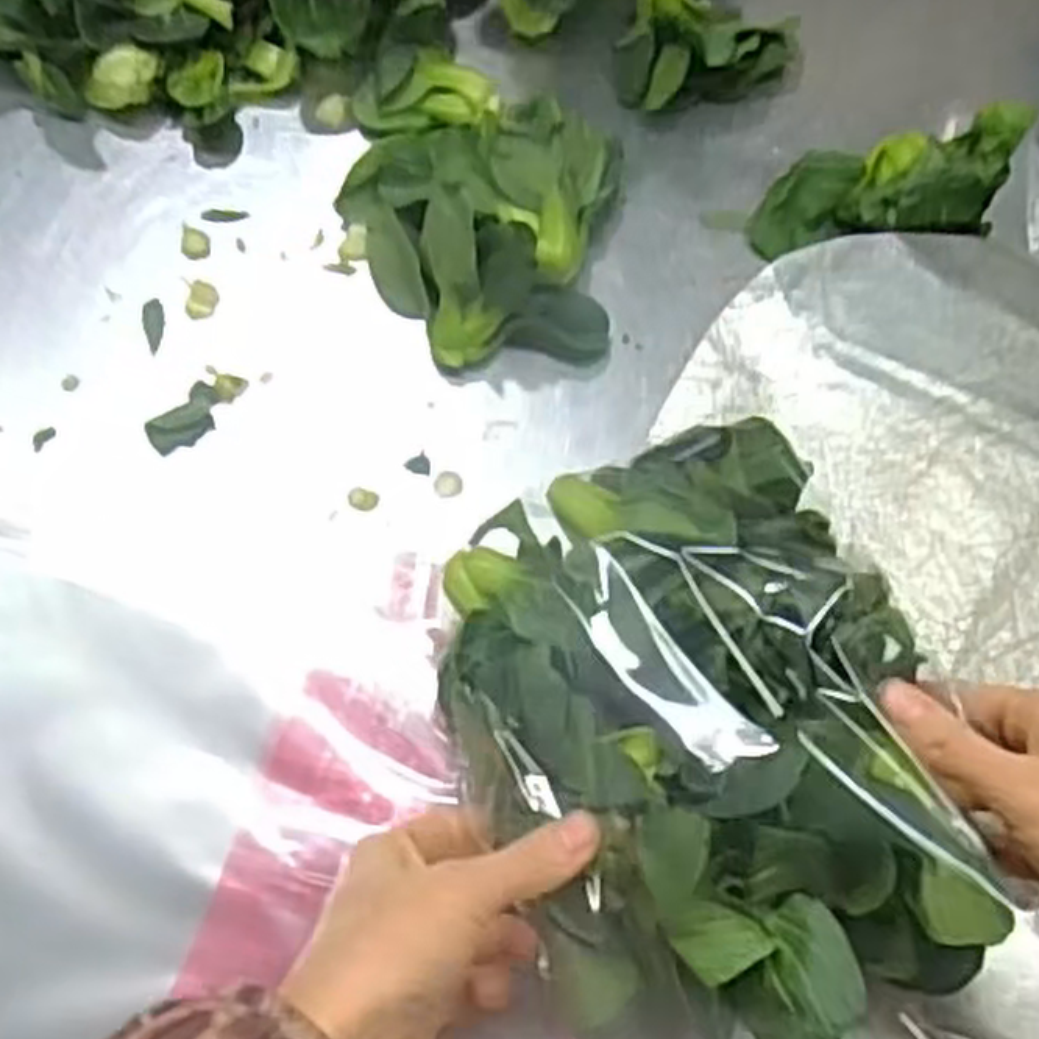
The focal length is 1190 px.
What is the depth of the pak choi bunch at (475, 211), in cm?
57.9
